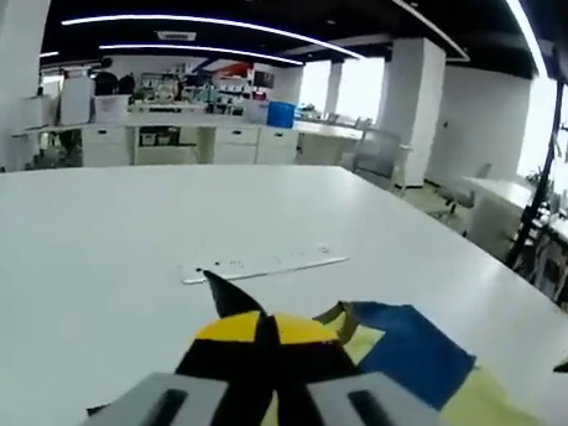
Measured in 3D, the distance from the surface at column 474, row 138 to the surface at column 202, row 281 is 505.7 centimeters.
The real-world distance between the surface at column 365, row 79 and the surface at column 100, row 332 is approximately 627.6 centimeters.
In camera coordinates, the surface at column 202, row 281 has a depth of 35.3 centimeters.
In this image, the depth of the surface at column 274, row 102 is roughly 246.9 centimeters.
Measured from the camera, the surface at column 316, row 306 is 34.8 centimeters away.
For the surface at column 365, row 79 versus the surface at column 352, row 308, closer to the camera is the surface at column 352, row 308.
